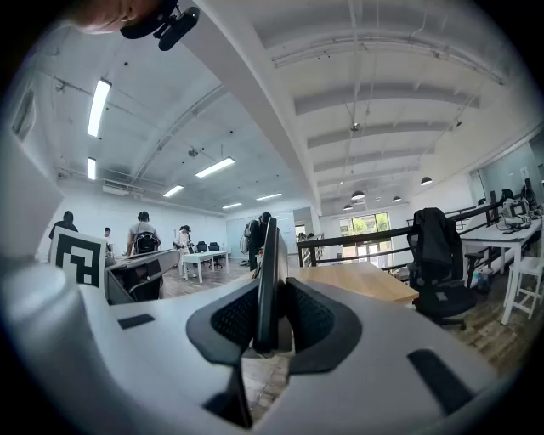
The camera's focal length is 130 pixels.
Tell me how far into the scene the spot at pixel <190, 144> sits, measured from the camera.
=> The camera is 2.854 m from the spot at pixel <190, 144>.
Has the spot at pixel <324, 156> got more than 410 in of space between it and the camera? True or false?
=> false
